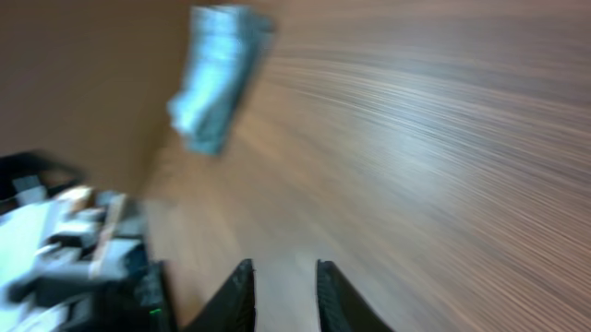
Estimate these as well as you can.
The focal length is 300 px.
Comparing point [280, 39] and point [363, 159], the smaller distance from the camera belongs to point [363, 159].
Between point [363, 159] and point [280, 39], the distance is 29.0cm.
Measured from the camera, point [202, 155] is 64.1cm away.
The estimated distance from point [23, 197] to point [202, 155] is 31.9cm.
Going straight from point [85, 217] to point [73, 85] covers 149.3cm.
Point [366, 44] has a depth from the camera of 32.2cm.
